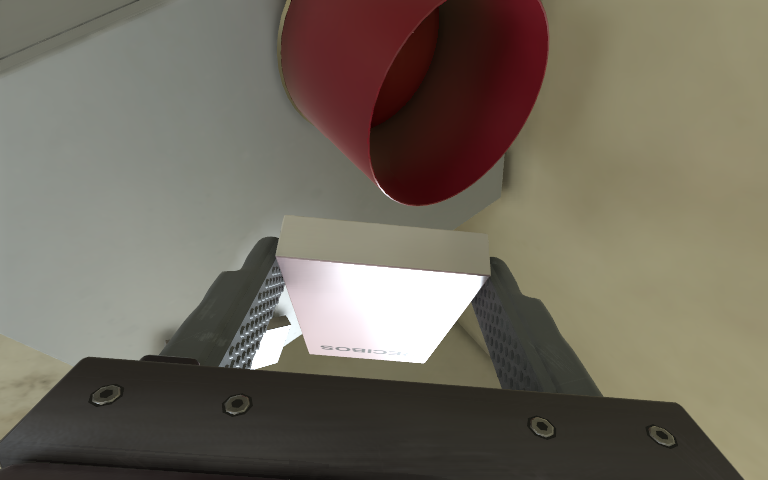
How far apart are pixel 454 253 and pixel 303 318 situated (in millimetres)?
88

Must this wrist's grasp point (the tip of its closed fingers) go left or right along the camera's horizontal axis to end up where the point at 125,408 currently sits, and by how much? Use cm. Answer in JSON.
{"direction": "left", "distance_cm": 3.9}

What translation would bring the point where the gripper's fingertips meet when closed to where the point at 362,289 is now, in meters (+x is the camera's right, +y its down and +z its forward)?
(-0.007, 0.008, -0.004)

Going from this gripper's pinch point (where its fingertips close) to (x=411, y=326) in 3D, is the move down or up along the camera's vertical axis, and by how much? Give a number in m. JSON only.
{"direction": "down", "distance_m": 0.030}

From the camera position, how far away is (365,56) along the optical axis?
234 mm

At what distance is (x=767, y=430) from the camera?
47.9cm

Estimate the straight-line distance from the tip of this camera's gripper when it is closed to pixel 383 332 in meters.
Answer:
0.057

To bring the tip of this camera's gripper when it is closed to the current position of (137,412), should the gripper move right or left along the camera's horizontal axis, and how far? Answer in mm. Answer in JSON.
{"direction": "left", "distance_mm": 37}

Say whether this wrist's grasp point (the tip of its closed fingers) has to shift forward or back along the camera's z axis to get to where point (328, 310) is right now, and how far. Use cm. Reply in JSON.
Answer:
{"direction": "forward", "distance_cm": 2.0}

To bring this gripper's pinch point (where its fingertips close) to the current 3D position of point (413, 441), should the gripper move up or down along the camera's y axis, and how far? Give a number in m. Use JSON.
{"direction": "down", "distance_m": 0.020}

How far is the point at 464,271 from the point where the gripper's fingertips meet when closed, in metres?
0.037

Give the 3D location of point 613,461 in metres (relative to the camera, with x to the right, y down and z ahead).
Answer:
(0.036, 0.035, 0.064)

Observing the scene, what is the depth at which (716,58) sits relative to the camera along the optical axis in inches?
12.35

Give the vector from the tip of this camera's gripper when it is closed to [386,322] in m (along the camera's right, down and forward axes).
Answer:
(0.002, 0.027, 0.030)

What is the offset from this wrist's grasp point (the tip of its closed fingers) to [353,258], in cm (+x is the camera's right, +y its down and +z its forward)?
(-0.9, -0.5, -2.3)

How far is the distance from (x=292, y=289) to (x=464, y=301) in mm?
69

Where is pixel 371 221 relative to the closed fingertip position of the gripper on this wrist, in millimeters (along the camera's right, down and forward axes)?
(-14, -34, 340)

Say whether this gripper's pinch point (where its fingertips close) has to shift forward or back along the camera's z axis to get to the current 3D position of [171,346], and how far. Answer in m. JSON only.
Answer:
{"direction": "back", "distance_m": 0.068}

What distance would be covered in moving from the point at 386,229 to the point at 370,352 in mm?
123

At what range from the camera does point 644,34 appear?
13.71 inches
